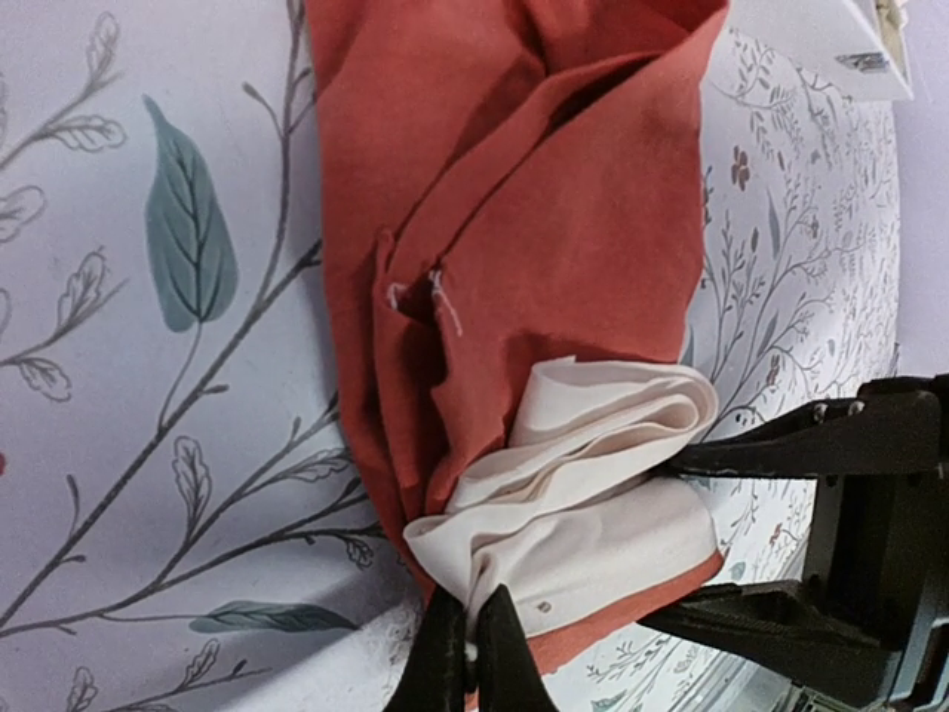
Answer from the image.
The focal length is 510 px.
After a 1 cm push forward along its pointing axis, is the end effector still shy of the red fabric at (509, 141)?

yes

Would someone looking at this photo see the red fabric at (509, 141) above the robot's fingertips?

Yes.

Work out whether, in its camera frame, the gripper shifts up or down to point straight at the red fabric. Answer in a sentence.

In my own camera frame, to point at the red fabric I have to go up.

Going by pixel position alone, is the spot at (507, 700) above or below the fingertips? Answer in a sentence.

In the image, the spot at (507, 700) is below the fingertips.

